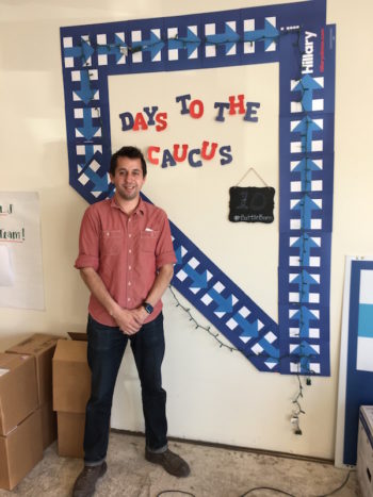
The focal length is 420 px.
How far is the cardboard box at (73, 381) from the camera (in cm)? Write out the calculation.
Edge pixels: (70, 339), (70, 412)
Real size ~ 35.1 cm
Size in the image = 412 - 339 = 73 px
Distance from the camera = focal length * real size / size in the image = 420 * 35.1 / 73 = 201.9 cm
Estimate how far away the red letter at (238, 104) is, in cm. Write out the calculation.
Edge pixels: (239, 94), (239, 114)
Real size ~ 9.1 cm
Size in the image = 114 - 94 = 20 px
Distance from the camera = focal length * real size / size in the image = 420 * 9.1 / 20 = 191.1 cm
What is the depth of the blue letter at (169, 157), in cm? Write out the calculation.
Edge pixels: (166, 149), (166, 167)
Real size ~ 8.7 cm
Size in the image = 167 - 149 = 18 px
Distance from the camera = focal length * real size / size in the image = 420 * 8.7 / 18 = 203.0 cm
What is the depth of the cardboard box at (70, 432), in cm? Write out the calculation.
Edge pixels: (71, 412), (69, 457)
Real size ~ 22.0 cm
Size in the image = sqrt((71 - 69)**2 + (457 - 412)**2) = 45 px
Distance from the camera = focal length * real size / size in the image = 420 * 22.0 / 45 = 205.3 cm
